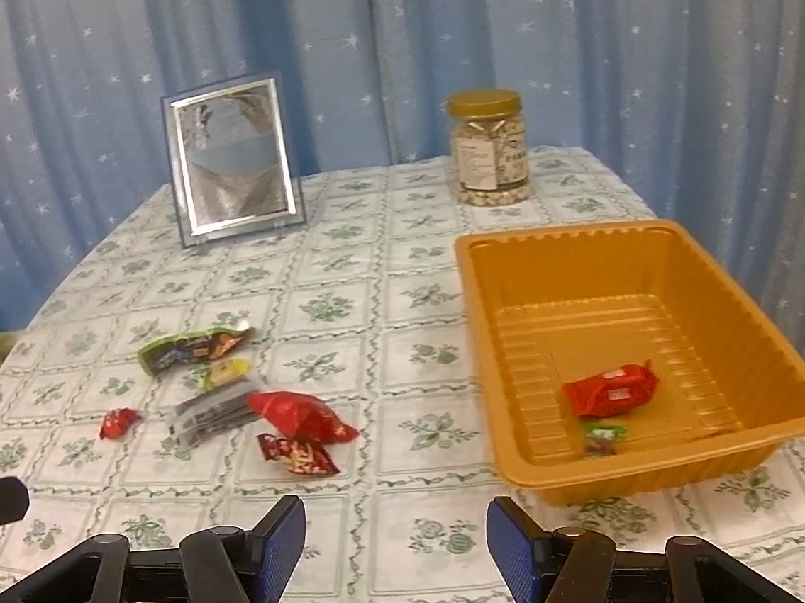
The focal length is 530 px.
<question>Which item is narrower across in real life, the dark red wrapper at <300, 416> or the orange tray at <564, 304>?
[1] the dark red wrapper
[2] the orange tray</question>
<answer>1</answer>
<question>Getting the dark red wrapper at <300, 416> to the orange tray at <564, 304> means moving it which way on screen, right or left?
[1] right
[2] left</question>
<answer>1</answer>
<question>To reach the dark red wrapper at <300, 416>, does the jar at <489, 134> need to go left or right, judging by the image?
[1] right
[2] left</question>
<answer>2</answer>
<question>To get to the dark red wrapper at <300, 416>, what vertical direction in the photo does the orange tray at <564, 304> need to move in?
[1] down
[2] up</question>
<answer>1</answer>
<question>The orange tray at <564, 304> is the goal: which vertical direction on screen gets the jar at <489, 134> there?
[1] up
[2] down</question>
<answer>2</answer>
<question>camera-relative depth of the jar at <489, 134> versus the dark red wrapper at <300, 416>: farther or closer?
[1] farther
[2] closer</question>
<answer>1</answer>
